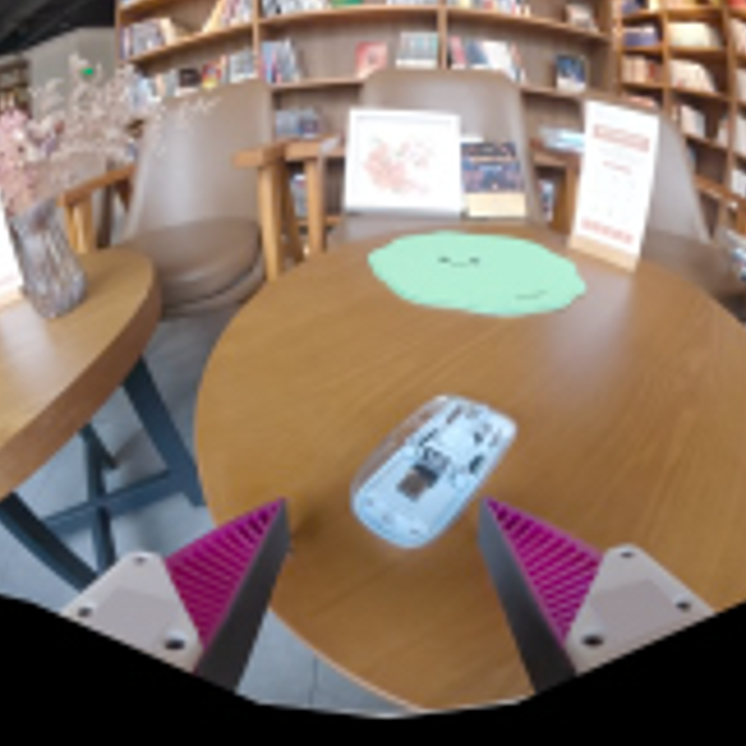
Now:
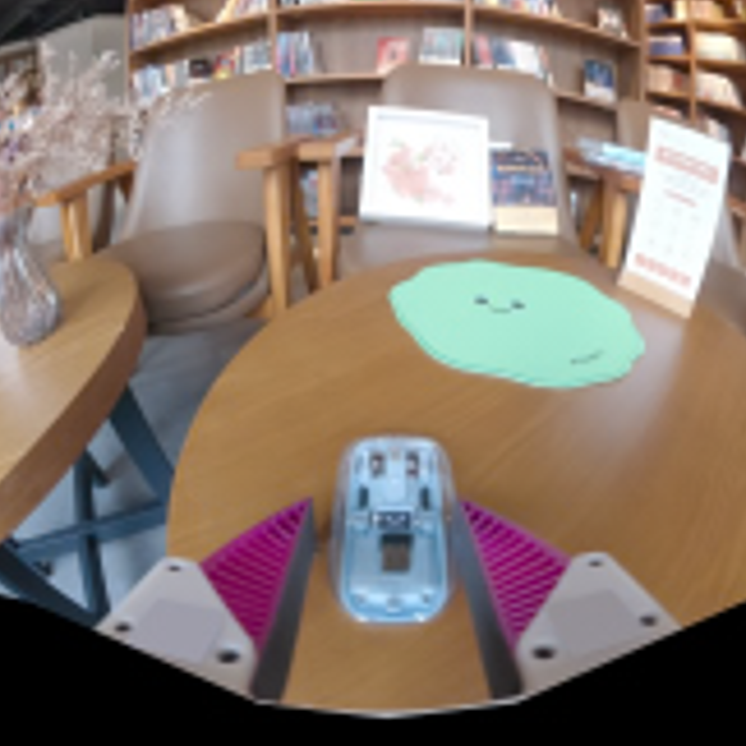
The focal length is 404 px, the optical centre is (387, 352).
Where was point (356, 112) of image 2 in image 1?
[338, 115]
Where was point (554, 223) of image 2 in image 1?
[522, 207]
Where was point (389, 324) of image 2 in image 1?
[366, 278]
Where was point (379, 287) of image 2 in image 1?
[359, 254]
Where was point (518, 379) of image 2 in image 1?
[470, 310]
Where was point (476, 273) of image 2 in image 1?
[441, 241]
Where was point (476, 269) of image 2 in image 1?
[441, 238]
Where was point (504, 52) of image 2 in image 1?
[477, 52]
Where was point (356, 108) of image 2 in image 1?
[338, 111]
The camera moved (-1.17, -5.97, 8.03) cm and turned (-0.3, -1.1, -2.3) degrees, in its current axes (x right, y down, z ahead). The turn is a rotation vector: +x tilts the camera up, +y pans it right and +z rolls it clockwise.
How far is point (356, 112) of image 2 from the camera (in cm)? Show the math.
In image 1: (338, 115)
Lens distortion: too large to triangulate
Depth by eye: about 181.9 cm
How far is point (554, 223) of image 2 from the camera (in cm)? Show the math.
In image 1: (522, 207)
Lens distortion: too large to triangulate
Depth by eye: about 83.7 cm
